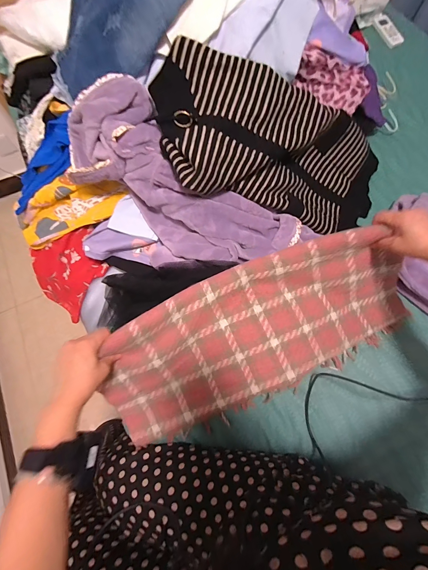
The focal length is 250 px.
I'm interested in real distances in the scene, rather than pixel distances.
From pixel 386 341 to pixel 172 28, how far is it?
75.2 cm

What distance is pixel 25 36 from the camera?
28.12 inches

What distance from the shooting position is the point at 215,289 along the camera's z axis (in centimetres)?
45.1

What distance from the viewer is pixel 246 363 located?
0.470 meters

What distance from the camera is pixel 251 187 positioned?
0.541 metres

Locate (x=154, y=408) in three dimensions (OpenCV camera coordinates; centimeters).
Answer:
(-11.6, 24.3, 49.9)

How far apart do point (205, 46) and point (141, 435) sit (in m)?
0.752

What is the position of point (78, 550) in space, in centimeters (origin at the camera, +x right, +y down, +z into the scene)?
(-24.5, 48.1, 46.2)

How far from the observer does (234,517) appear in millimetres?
394

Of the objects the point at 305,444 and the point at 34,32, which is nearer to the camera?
the point at 305,444

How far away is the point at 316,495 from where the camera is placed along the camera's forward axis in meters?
0.380

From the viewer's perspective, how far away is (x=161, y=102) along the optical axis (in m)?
0.501

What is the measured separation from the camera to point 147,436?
1.653 ft

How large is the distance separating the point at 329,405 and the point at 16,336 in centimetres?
125.7

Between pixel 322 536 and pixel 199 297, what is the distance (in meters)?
0.323

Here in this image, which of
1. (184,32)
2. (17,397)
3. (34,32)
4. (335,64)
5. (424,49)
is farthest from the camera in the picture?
(17,397)

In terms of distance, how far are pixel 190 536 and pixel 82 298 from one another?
524 millimetres

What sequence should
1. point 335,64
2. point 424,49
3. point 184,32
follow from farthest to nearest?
point 424,49, point 335,64, point 184,32

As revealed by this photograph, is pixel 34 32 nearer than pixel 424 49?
Yes

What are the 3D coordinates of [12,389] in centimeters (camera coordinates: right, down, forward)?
(-83.5, 43.2, 105.4)

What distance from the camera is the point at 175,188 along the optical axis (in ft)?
1.715

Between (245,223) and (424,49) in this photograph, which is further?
(424,49)

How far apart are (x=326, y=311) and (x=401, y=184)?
0.487 m
